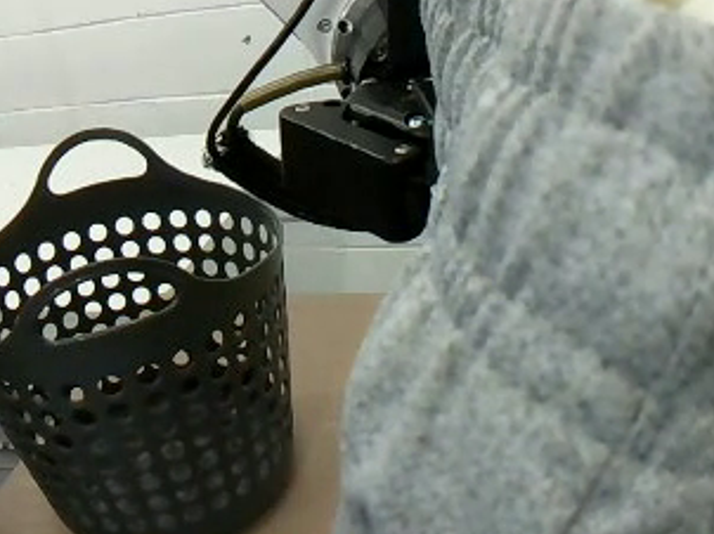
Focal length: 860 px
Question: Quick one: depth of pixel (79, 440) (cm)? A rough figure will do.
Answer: Depth: 50 centimetres.

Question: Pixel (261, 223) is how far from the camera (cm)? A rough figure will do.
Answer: Roughly 61 centimetres.

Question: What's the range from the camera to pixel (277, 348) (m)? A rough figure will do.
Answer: Roughly 0.58 metres.

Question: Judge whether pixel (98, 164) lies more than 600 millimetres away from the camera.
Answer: Yes

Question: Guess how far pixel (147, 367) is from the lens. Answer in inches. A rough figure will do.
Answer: The depth is 19 inches.

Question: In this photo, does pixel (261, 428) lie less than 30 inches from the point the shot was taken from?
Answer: Yes

